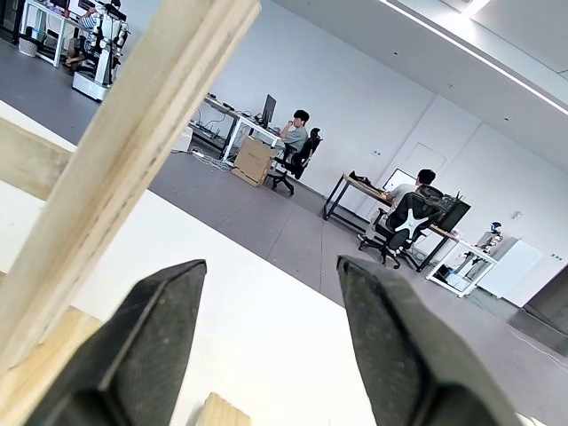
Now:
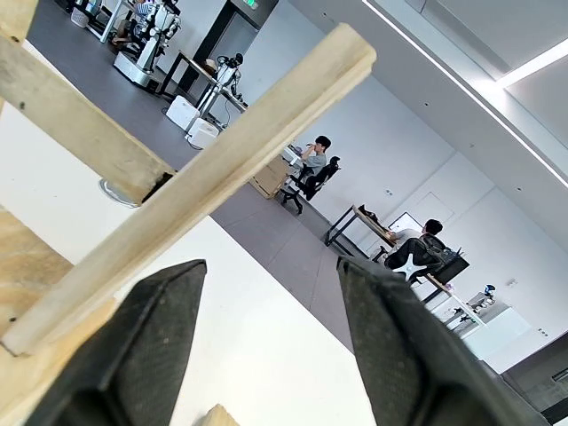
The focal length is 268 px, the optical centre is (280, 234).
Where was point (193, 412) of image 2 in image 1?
[189, 406]
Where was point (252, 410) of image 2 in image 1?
[254, 391]
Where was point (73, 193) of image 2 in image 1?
[31, 219]
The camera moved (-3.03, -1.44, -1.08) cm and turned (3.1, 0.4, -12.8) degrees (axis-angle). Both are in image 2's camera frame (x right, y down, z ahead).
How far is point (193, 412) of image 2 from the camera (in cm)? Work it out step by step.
Match in image 1: (189, 406)
Lens distortion: small
Without the rotation = (189, 406) rotated by (-3.1, -0.4, 12.8) degrees = (145, 402)
Shift in x = 145 - 193 = -48 px
Pixels from centre = 145 - 280 = -135 px
Depth = (focal length * move right - pixels from centre * move ahead) / shift = (268 * (-3.03) - (-135) * (-1.08)) / (-48) = (-812.04 - 145.8) / (-48) = -957.84 / (-48) = 20.0 cm
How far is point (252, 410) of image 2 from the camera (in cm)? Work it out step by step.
Match in image 1: (254, 391)
Lens distortion: small
Without the rotation = (254, 391) rotated by (-3.1, -0.4, 12.8) degrees = (214, 401)
Shift in x = 214 - 252 = -38 px
Pixels from centre = 214 - 280 = -66 px
Depth = (focal length * move right - pixels from centre * move ahead) / shift = (268 * (-3.03) - (-66) * (-1.08)) / (-38) = (-812.04 - 71.28) / (-38) = -883.32 / (-38) = 23.2 cm
